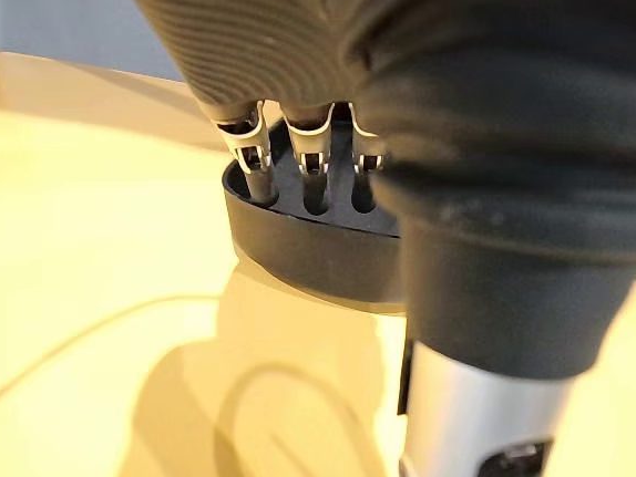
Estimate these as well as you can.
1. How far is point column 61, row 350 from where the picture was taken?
About 0.138 meters.
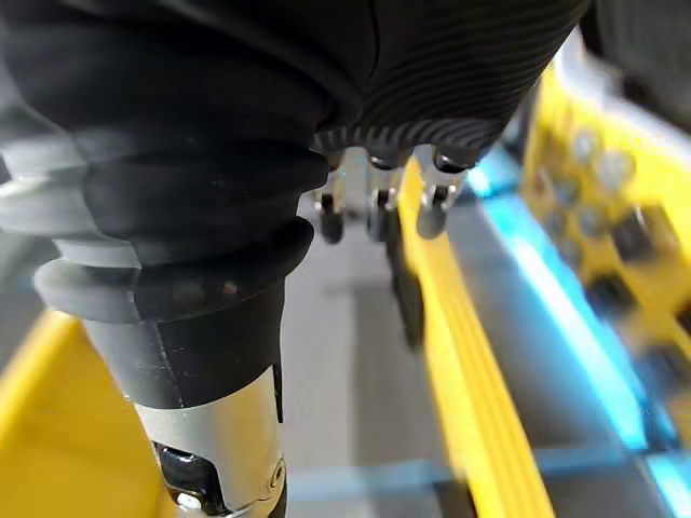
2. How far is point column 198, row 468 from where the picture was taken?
About 0.089 meters.
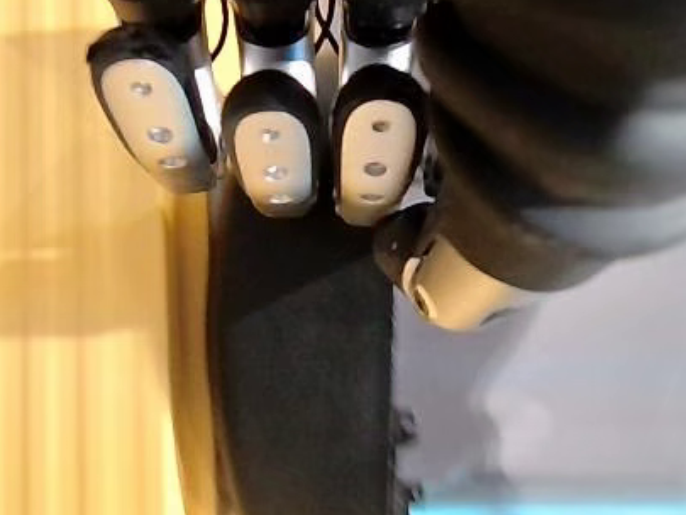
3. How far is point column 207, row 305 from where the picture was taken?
About 0.127 meters.
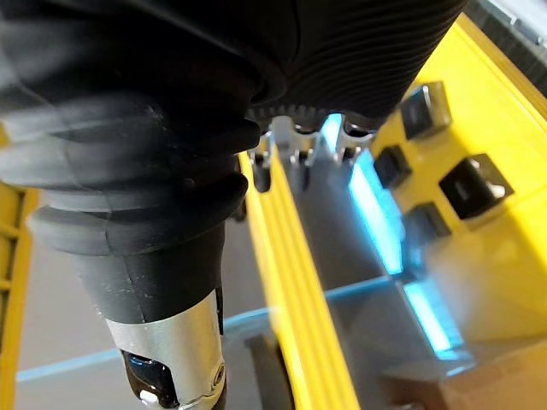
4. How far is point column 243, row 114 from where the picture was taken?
About 0.068 meters.
